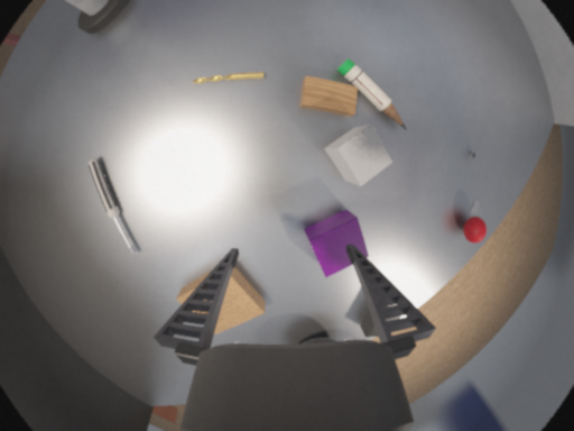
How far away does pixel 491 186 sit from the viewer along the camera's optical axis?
239 millimetres

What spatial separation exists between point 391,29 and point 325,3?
0.285ft

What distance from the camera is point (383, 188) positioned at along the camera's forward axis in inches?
8.57

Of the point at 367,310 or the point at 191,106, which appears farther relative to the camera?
the point at 367,310

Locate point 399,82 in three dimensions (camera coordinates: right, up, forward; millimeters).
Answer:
(131, 155, 181)

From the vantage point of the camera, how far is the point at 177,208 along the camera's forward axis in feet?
0.657

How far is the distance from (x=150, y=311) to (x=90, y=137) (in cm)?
25.4

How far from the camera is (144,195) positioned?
191 mm

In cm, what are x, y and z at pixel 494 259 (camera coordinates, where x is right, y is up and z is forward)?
(192.4, -41.0, 118.9)

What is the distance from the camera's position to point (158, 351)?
0.877ft

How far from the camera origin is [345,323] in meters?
0.276

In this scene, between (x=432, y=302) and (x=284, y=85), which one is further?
(x=432, y=302)

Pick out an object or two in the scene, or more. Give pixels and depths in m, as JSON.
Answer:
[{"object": "ball", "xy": [474, 229], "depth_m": 0.219}, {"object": "box", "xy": [234, 303], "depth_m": 0.216}, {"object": "cube", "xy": [359, 155], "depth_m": 0.164}, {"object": "block", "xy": [334, 241], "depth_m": 0.197}, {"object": "marker", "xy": [370, 90], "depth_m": 0.168}, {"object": "screwdriver", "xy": [108, 198], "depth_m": 0.174}]

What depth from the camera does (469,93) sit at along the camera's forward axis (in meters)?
0.188

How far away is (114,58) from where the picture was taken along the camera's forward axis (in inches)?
5.29

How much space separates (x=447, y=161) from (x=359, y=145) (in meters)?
0.168

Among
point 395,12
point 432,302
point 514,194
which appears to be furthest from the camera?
point 432,302

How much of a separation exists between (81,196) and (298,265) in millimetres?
305
